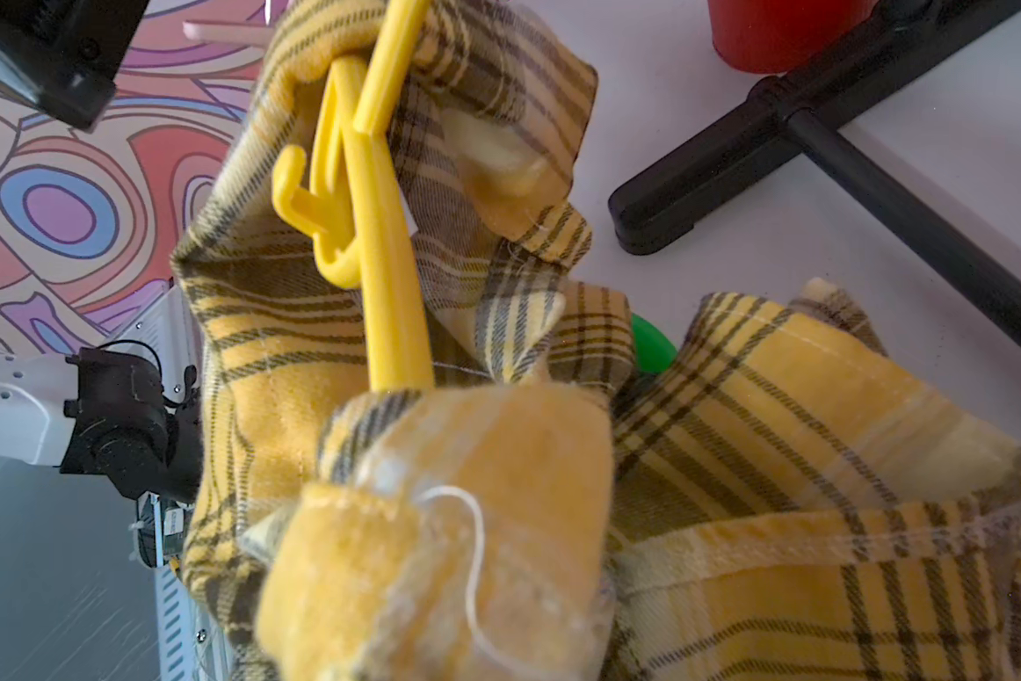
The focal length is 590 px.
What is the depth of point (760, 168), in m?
0.388
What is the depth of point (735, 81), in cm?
43.5
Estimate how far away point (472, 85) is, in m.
0.136
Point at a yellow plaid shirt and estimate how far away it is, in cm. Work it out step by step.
Location: (766, 578)
Opposite edges: (202, 412), (961, 411)
Apparent size = sqrt((961 - 202)^2 + (412 - 411)^2) = 759 px
Physical size: about 19.5 cm
Depth = focal length * physical size / apparent size = 590 * 19.5 / 759 = 15.2 cm
